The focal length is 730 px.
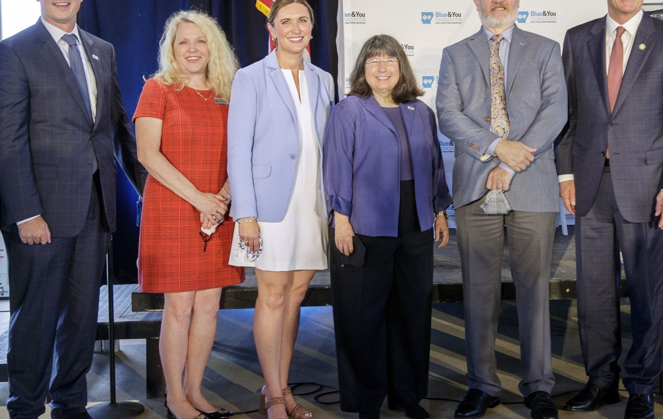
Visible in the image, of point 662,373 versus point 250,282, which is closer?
point 662,373

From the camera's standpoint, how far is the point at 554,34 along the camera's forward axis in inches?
207

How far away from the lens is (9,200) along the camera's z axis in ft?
8.82

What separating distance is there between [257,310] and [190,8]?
3451mm

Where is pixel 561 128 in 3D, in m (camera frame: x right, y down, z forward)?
(0.91, -0.32, 2.82)

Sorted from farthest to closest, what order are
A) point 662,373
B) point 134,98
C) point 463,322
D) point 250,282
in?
1. point 134,98
2. point 463,322
3. point 250,282
4. point 662,373

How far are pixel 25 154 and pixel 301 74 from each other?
3.46ft

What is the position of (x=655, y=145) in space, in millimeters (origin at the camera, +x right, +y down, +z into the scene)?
(1253, -246, 2720)

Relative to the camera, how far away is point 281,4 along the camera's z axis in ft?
9.41

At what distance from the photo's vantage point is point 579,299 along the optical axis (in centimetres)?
294

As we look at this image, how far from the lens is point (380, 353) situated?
2975mm

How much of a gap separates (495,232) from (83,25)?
13.4 ft

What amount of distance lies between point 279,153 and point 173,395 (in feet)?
3.47

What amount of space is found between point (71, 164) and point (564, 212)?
3864 mm

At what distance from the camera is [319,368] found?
387 centimetres

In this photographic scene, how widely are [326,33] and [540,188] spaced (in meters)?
3.22

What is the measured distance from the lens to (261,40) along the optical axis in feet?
18.7

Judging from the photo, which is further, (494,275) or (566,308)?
(566,308)

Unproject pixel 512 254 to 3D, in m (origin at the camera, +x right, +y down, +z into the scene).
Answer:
(0.74, 0.18, 2.94)

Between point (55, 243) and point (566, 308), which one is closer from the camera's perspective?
point (55, 243)

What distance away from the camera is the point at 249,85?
2.80m

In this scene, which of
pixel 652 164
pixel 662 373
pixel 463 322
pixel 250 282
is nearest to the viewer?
pixel 652 164

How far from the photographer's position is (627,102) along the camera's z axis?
108 inches
